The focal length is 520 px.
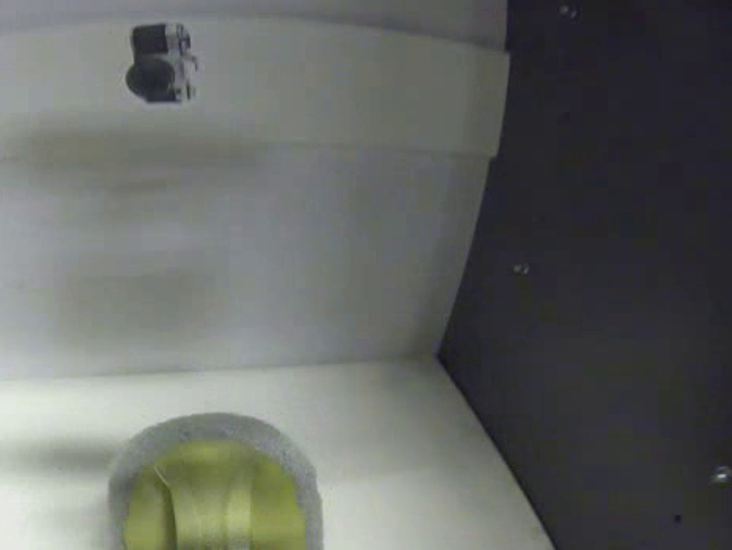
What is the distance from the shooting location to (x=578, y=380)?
244 mm

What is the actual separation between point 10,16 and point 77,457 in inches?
10.76

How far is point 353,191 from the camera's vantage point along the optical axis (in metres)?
0.28

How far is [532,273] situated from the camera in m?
0.28

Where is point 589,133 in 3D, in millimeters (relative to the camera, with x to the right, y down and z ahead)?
(111, -79, 225)

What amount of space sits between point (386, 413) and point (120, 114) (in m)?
0.25

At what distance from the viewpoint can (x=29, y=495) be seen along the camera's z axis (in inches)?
8.04

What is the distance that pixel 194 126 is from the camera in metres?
0.23

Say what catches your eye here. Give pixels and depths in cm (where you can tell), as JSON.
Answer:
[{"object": "white back panel", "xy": [172, 263], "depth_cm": 27.3}, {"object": "white horizontal band", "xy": [172, 98]}]

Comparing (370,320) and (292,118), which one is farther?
(370,320)

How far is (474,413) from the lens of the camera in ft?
1.09

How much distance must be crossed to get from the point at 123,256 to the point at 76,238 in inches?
1.13

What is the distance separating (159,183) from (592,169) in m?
0.21

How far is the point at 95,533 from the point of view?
0.643 feet

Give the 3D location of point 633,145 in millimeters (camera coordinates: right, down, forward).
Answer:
(122, -68, 200)

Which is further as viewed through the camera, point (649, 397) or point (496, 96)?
point (496, 96)

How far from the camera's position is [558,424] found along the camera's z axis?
0.26 metres
